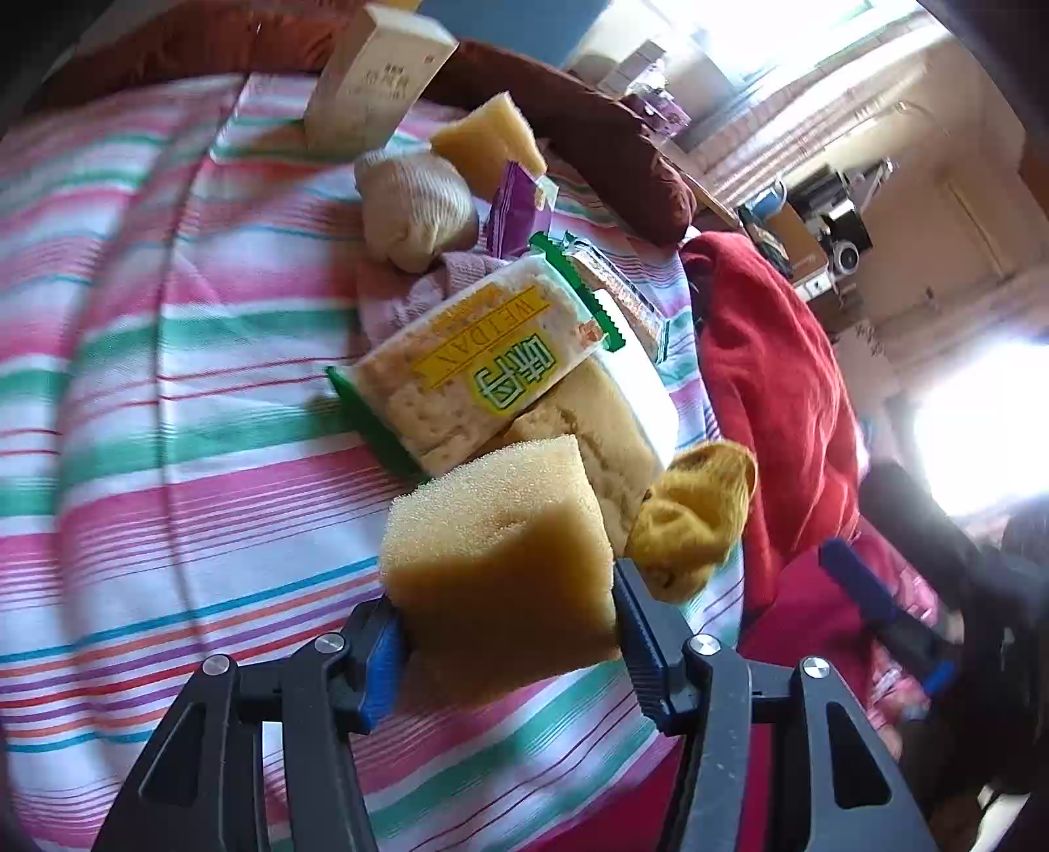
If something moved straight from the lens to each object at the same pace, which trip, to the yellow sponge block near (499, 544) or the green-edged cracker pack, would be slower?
The green-edged cracker pack
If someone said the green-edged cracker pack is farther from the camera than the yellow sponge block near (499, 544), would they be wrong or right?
Right
